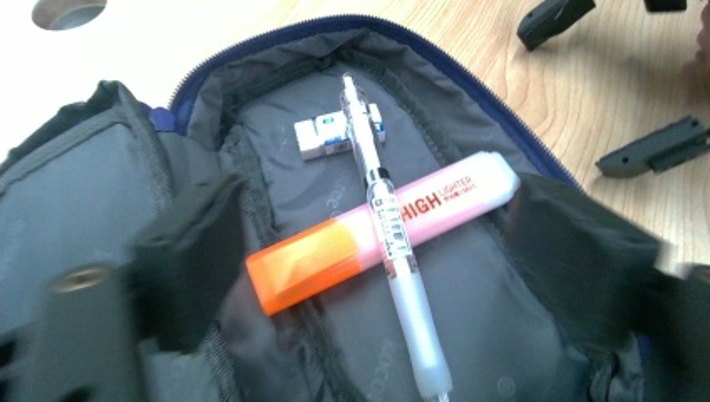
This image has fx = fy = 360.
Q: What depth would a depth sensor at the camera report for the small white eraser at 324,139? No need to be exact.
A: Roughly 178 mm.
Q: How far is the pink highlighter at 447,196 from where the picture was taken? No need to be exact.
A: Approximately 151 mm.
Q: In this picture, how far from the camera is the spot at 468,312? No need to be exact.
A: Somewhere near 149 mm.
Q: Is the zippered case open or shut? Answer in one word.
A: Open
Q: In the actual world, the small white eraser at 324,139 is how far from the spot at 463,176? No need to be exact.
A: Close to 68 mm.
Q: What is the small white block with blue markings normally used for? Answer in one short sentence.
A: It is used to rub out pencil marks.
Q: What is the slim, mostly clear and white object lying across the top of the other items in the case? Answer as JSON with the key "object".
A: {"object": "pen"}
